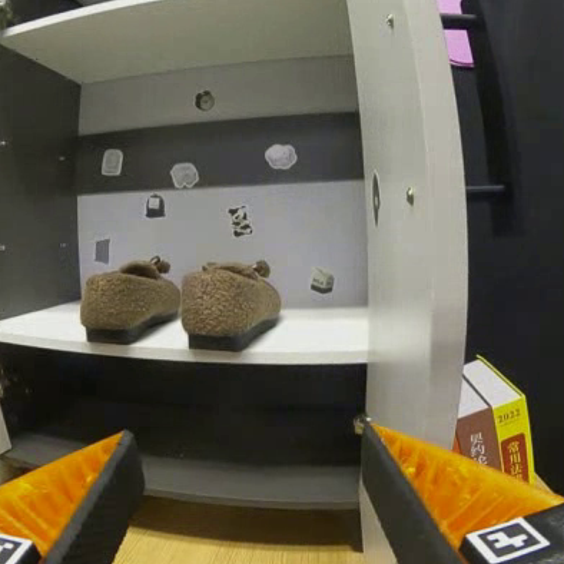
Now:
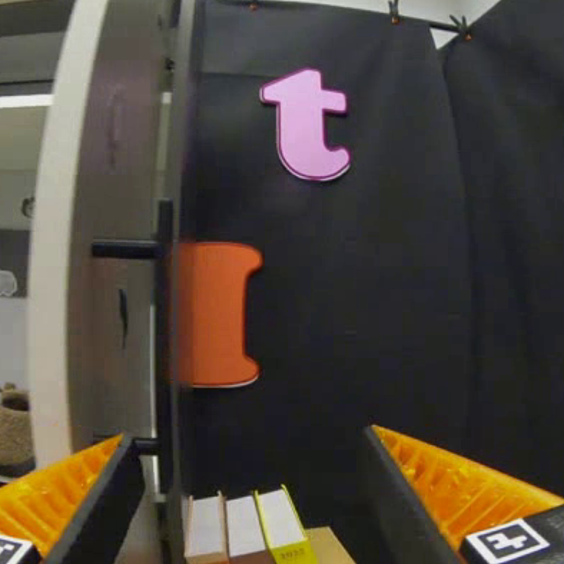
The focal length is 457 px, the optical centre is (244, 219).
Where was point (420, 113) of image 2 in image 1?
[552, 10]
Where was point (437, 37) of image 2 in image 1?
out of view
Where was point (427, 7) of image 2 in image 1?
out of view
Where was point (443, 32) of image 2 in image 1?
out of view
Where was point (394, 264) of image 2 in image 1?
[551, 150]
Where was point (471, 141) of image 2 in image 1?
out of view
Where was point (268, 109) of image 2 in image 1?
hidden
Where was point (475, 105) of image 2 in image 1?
out of view
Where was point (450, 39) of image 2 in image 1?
out of view
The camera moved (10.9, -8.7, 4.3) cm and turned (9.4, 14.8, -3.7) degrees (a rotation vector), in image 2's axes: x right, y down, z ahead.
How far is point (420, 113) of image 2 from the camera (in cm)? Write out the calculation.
In image 1: (552, 10)
Lens distortion: too large to triangulate
Estimated depth ≈ 94.3 cm
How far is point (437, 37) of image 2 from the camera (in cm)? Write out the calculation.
In image 1: out of view, so can't triangulate
Estimated depth ≈ 105.9 cm
